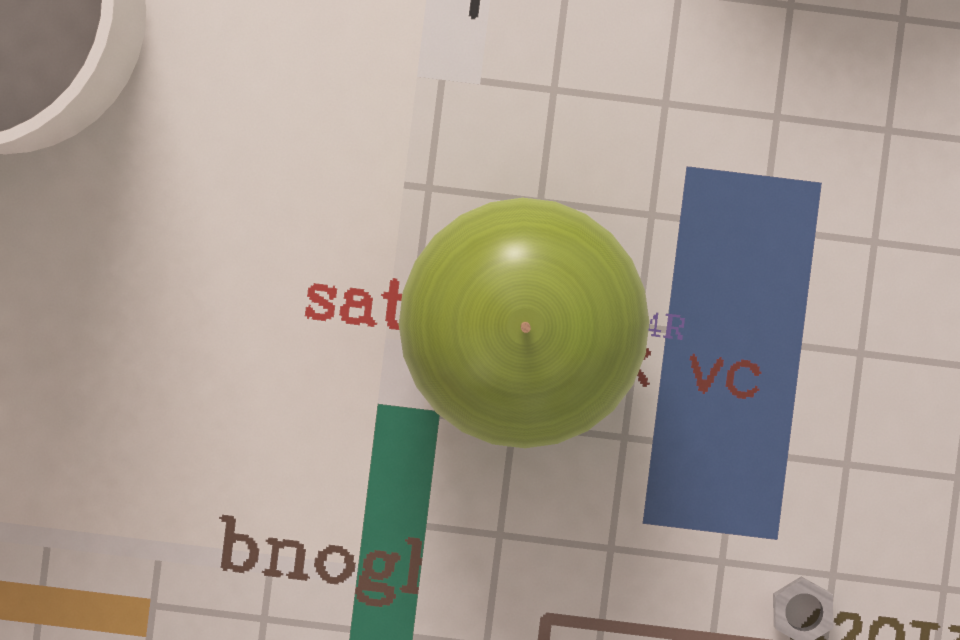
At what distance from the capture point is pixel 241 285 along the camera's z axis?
108.2cm

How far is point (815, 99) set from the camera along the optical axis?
108.0cm

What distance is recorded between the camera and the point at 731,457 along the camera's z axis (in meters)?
1.084

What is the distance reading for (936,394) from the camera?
108.3cm

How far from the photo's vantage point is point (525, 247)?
102.4 centimetres

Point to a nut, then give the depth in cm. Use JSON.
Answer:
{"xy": [790, 593], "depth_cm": 107.6}

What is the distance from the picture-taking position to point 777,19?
108.0 cm

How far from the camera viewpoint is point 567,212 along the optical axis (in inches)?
40.93

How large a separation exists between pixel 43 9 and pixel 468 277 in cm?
14.9

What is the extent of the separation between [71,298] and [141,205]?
0.033 meters

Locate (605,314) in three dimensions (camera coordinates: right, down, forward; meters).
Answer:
(0.033, -0.001, 1.025)

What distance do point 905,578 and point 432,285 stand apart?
16.5 centimetres

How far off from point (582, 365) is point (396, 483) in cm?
8.5

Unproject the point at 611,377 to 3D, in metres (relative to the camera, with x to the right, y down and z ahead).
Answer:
(0.035, 0.015, 1.031)

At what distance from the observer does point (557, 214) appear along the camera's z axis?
40.78 inches
